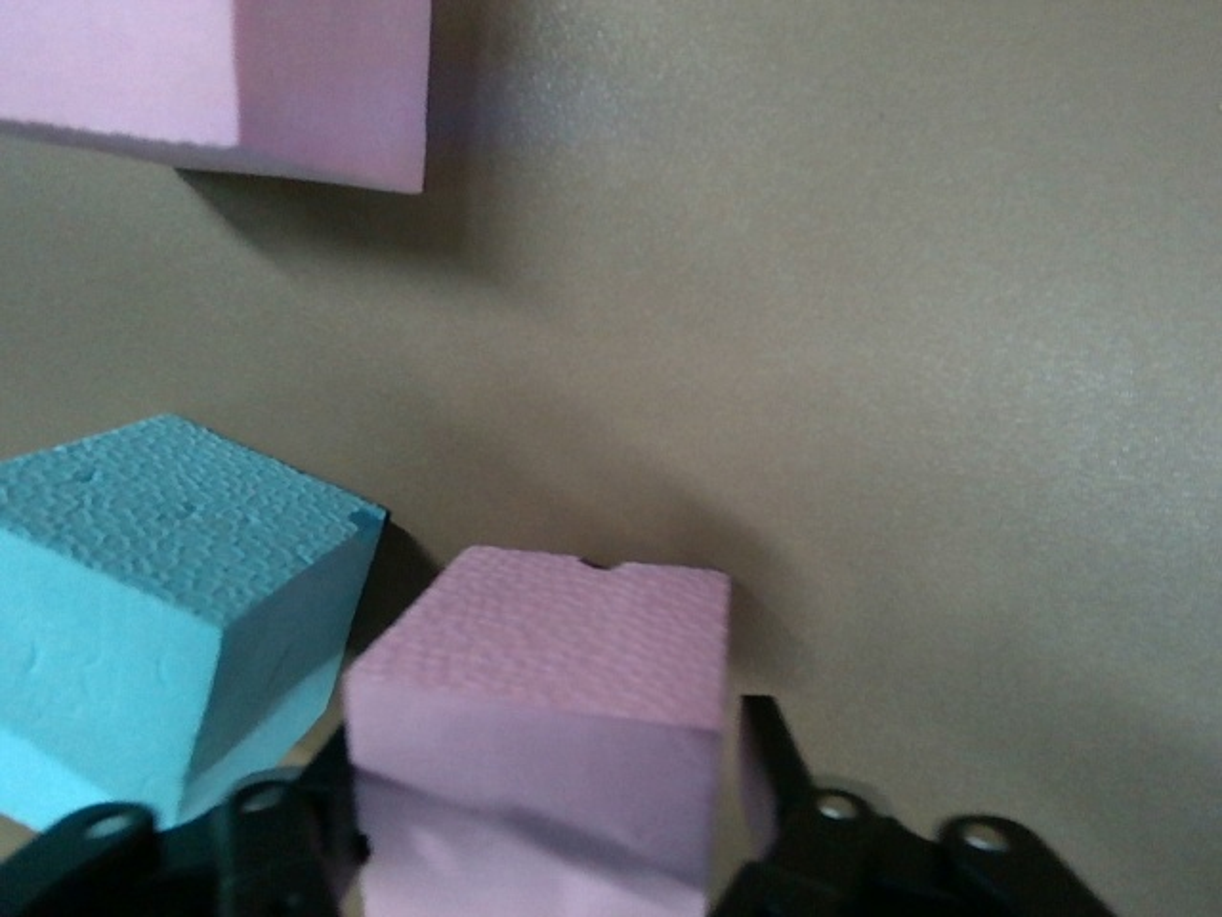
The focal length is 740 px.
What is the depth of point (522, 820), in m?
0.117
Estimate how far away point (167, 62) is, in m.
0.094
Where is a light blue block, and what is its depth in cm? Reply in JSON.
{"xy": [184, 572], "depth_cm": 12.7}
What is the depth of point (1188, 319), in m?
0.136
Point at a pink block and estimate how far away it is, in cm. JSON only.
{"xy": [537, 707], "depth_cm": 11.1}
